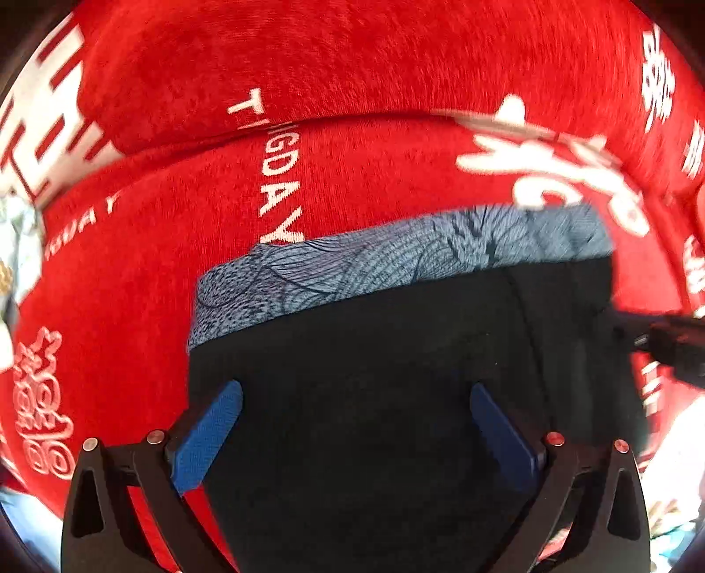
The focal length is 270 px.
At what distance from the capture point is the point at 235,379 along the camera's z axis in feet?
0.36

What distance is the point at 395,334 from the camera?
0.11 m

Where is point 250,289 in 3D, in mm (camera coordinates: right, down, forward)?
(-47, -5, 118)

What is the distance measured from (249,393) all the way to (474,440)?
9.8 cm

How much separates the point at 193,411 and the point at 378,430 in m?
0.07

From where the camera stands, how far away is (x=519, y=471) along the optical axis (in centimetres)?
6.1

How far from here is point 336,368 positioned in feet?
0.36

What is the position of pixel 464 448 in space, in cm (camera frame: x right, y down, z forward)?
(4.6, 6.1, 9.4)

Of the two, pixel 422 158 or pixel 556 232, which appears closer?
pixel 556 232

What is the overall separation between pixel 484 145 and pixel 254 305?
0.901 ft

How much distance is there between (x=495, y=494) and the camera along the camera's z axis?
0.08 metres

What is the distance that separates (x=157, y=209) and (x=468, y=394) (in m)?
0.29

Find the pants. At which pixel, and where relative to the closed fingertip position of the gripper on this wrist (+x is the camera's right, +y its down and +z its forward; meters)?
[396, 397], offset (0.018, 0.004, -0.026)

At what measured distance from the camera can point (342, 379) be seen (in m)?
0.11

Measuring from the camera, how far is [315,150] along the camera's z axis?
0.723ft

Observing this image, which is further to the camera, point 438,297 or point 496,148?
point 496,148

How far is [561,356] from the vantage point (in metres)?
0.11

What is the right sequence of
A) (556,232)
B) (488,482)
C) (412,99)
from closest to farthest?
(488,482) < (556,232) < (412,99)
